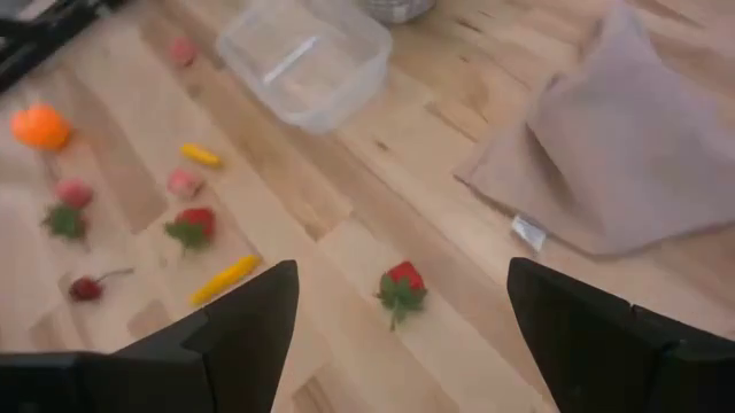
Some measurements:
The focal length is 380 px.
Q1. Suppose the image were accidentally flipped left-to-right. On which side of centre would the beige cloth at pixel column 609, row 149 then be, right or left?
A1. left

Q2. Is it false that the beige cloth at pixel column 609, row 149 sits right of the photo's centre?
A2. no

